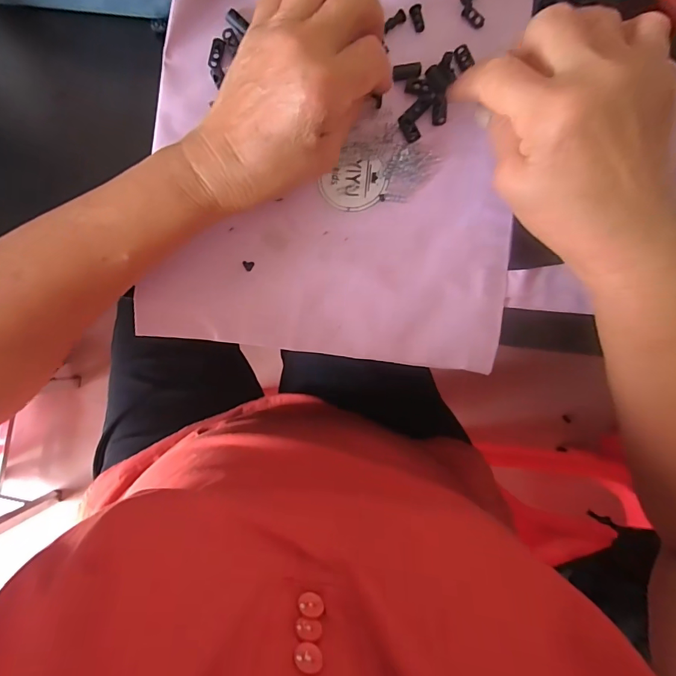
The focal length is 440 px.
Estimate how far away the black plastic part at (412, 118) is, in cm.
29.2
